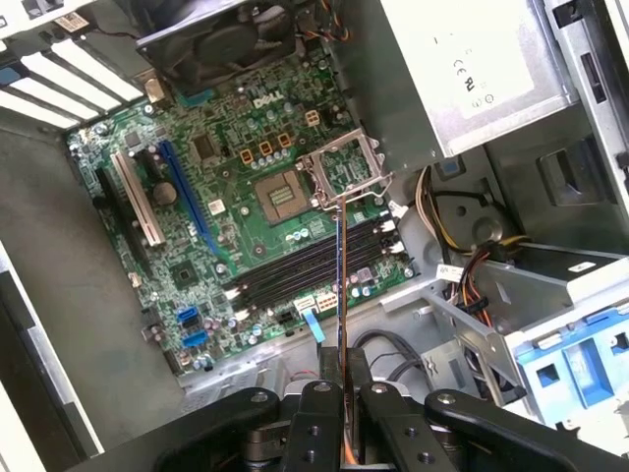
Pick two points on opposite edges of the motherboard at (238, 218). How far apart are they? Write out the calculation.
Physical size: about 25.1 cm
Edge pixels: (121, 265), (381, 161)
Size in the image = sqrt((381 - 121)^2 + (265 - 161)^2) = 280 px
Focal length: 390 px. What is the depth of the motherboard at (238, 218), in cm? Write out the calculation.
Distance from the camera = focal length * physical size / size in the image = 390 * 25.1 / 280 = 35.0 cm
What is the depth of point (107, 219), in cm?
35.0
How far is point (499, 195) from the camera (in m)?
0.37
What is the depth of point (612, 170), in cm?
20.8
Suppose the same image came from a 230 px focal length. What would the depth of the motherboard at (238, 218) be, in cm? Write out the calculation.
Distance from the camera = focal length * physical size / size in the image = 230 * 25.1 / 280 = 20.6 cm
